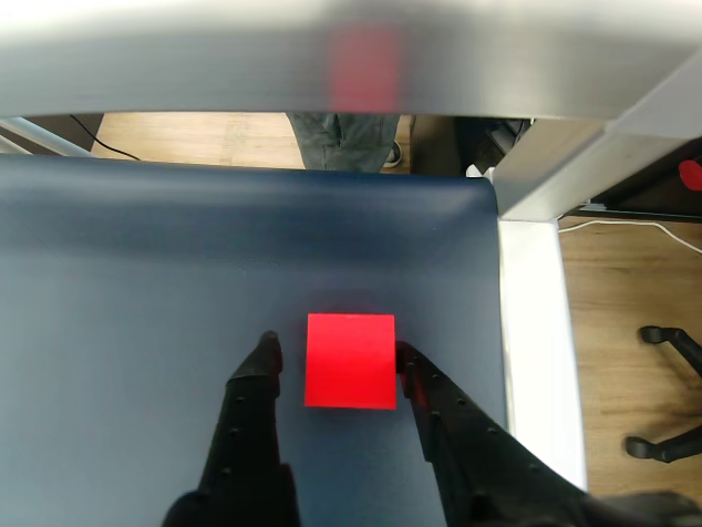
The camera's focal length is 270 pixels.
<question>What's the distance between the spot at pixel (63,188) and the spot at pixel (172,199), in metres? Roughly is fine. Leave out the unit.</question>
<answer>0.07</answer>
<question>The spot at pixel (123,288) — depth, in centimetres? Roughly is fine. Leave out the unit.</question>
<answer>15</answer>
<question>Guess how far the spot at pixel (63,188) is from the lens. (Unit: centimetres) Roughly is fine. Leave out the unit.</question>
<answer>15</answer>
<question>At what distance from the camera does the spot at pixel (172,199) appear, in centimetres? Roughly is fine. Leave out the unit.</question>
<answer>15</answer>
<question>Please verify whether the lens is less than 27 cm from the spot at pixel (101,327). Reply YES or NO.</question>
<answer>YES</answer>
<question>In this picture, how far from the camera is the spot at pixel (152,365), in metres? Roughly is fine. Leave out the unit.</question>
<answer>0.14</answer>
